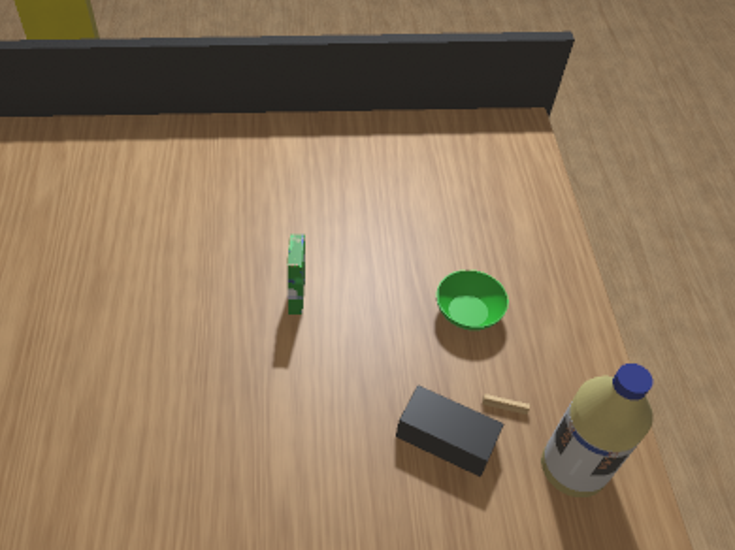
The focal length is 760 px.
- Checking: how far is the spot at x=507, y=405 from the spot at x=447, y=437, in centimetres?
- 9.8 centimetres
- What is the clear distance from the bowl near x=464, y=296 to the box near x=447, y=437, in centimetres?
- 10.2 centimetres
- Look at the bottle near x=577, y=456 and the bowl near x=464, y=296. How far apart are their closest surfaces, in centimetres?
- 14.1 centimetres
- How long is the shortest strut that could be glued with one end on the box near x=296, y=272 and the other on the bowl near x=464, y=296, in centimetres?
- 15.8 centimetres
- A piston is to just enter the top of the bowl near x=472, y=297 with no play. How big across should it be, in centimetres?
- 8.2 centimetres
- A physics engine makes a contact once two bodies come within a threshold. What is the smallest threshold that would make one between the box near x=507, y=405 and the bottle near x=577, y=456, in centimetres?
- 3.8 centimetres
